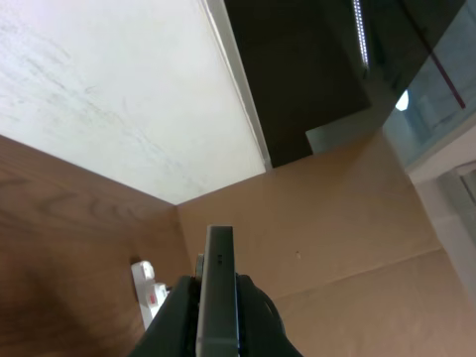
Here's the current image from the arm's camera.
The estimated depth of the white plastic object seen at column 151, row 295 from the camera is twenty-eight inches.
